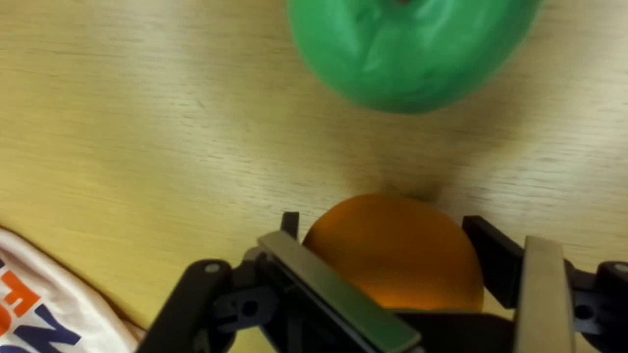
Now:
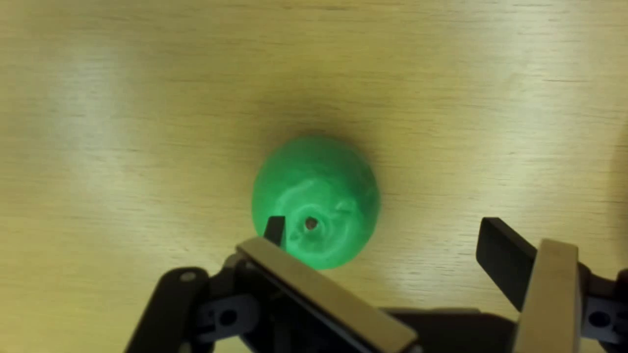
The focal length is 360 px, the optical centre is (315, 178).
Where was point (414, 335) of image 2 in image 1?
on the gripper
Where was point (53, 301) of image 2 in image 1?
[52, 168]
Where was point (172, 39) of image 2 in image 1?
out of view
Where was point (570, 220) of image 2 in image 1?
out of view
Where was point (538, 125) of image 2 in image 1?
out of view
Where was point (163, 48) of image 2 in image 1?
out of view
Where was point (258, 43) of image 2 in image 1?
out of view
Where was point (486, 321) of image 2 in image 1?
on the gripper
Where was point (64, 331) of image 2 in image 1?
[70, 206]
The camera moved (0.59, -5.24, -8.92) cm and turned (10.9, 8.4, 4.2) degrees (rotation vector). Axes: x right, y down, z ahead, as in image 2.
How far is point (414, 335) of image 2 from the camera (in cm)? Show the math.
In image 1: it moves with the camera, so can't triangulate
Depth ≈ 7.4 cm
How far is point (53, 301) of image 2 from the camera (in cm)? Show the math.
In image 1: (52, 168)
Lens distortion: small
Corrected for the turn = (52, 168) rotated by (-10.9, -8.4, -4.2) degrees = (-43, 265)
Disparity in x = -43 − 53 = -96 px
Pixels from centre = -43 − 315 = -358 px
Depth = (focal length × move right − pixels from centre × move ahead) ÷ disparity = (360 × 0.59 − (-358) × (-8.92)) ÷ (-96) = (212.4 − 3193.36) ÷ (-96) = -2980.96 ÷ (-96) = 31.1 cm
